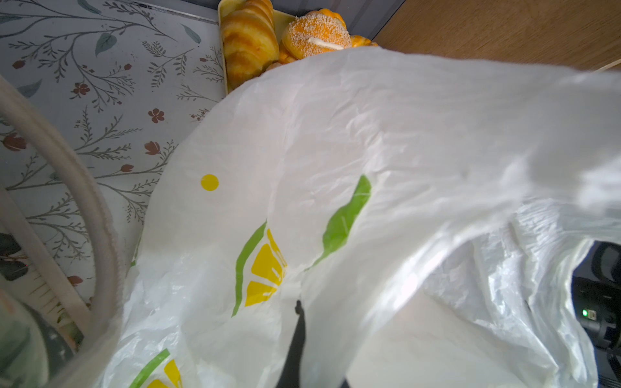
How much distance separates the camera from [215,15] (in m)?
0.33

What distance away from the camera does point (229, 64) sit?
295 mm

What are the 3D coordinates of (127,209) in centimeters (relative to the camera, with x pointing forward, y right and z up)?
(23.1, -19.4, -1.4)

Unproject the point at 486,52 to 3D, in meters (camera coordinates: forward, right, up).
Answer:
(0.305, 0.247, 0.186)

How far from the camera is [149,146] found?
0.25m

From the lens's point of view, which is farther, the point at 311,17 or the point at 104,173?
the point at 311,17

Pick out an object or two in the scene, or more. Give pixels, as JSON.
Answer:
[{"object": "crinkly white plastic bag", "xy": [370, 134]}]

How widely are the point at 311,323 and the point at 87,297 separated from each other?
247mm

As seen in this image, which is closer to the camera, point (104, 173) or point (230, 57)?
point (104, 173)

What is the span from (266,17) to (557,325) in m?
0.40

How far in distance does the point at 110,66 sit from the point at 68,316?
24.7 centimetres

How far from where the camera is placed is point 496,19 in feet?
0.96

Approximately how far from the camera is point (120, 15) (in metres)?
0.27

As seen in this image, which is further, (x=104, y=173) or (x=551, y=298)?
(x=104, y=173)

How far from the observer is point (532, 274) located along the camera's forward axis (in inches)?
4.74

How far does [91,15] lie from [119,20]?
0.03 m

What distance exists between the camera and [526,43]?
0.887 ft

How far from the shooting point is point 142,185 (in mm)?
241
